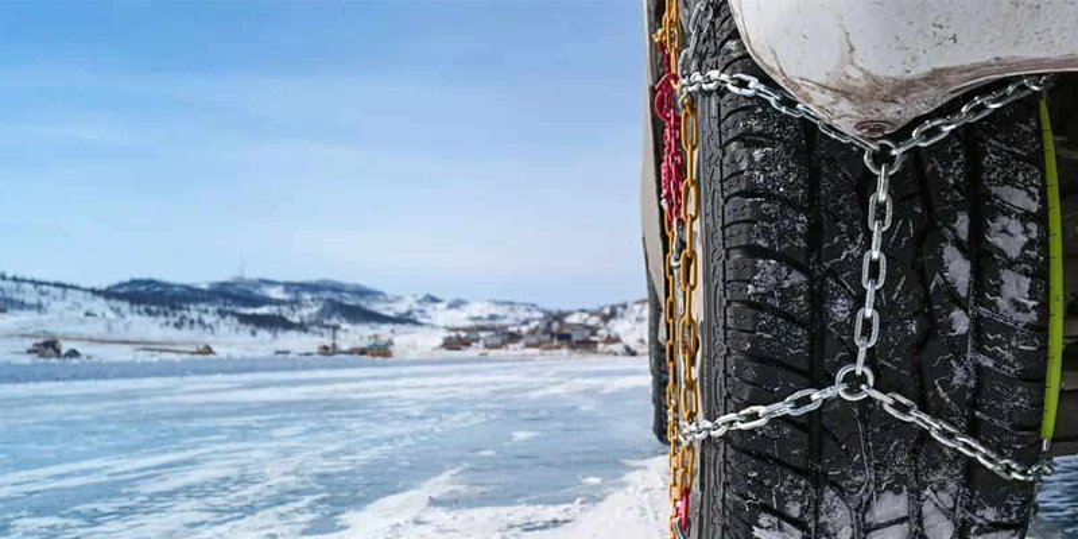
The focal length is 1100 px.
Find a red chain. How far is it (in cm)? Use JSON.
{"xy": [670, 140], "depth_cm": 81.1}
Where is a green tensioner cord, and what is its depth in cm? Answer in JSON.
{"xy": [1054, 282], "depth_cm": 65.0}
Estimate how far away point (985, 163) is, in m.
0.644
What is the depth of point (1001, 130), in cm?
64.4
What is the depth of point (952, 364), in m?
0.641
